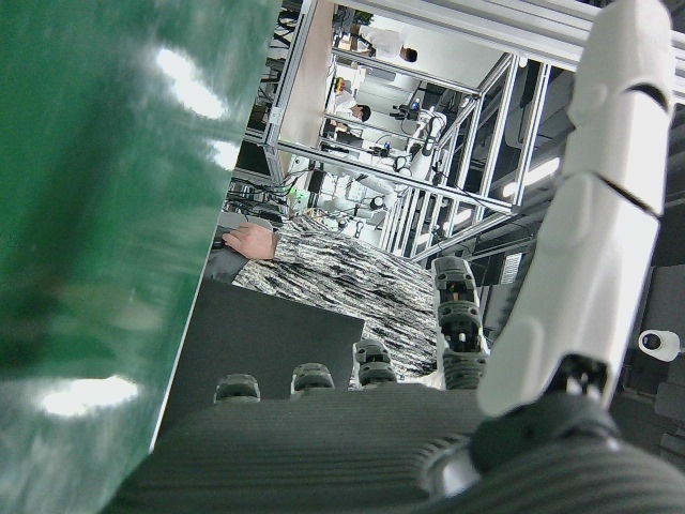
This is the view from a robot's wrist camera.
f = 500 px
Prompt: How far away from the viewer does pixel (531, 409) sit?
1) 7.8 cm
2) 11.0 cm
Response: 1) 7.8 cm

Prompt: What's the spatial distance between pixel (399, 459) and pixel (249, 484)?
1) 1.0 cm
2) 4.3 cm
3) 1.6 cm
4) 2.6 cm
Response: 4) 2.6 cm

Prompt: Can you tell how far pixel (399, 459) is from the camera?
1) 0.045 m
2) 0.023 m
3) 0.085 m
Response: 3) 0.085 m

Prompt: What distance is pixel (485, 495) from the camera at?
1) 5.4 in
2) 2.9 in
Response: 2) 2.9 in

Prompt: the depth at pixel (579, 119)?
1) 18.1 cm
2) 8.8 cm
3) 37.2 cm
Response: 2) 8.8 cm

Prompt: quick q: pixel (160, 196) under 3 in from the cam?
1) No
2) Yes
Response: 1) No

